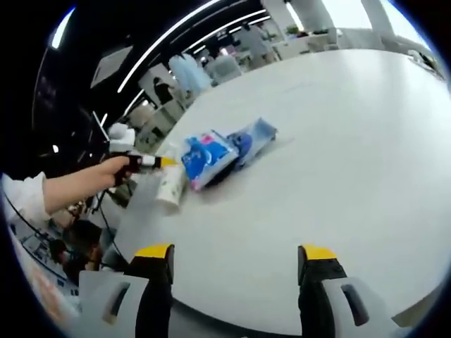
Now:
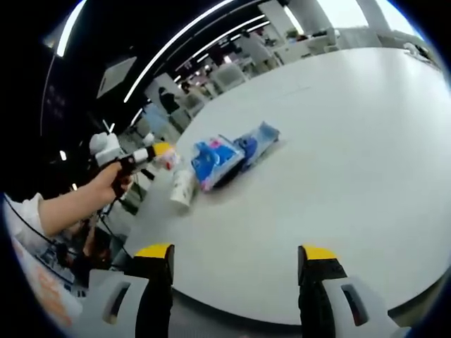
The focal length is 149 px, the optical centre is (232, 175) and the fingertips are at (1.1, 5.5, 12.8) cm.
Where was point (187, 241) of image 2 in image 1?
[179, 242]
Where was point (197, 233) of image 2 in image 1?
[187, 235]
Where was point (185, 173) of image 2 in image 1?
[175, 170]
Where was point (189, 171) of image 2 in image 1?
[178, 168]
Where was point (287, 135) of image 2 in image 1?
[285, 133]
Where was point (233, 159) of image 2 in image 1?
[226, 158]
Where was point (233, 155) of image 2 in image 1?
[226, 153]
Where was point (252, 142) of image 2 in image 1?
[247, 139]
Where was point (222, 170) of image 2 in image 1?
[214, 169]
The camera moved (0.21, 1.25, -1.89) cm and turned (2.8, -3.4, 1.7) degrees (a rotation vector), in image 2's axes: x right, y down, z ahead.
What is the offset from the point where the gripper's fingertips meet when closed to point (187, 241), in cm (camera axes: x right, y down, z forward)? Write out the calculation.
Match in image 1: (179, 242)
Lens distortion: too large to triangulate
Estimated depth ≈ 27.1 cm
Right of the camera ≈ -9.2 cm
Down from the camera ≈ 13.4 cm
From the fingertips = (right, down, depth) − fingertips = (-9.2, 13.4, 27.1) − (1.1, 5.5, 12.8) = (-10.3, 7.9, 14.3) cm
Is that point where the fingertips would close? no
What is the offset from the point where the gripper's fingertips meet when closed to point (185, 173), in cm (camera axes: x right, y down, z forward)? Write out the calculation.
Match in image 1: (175, 170)
Lens distortion: small
Without the rotation = (175, 170) rotated by (-2.8, 3.4, -1.7) degrees = (185, 179)
Parallax in y = 179 − 173 = 6 px, too small to triangulate
Estimated depth ≈ 33.7 cm
Right of the camera ≈ -10.9 cm
Down from the camera ≈ -0.5 cm
From the fingertips = (right, down, depth) − fingertips = (-10.9, -0.5, 33.7) − (1.1, 5.5, 12.8) = (-12.0, -6.0, 20.9) cm
Is that point where the fingertips would close? no
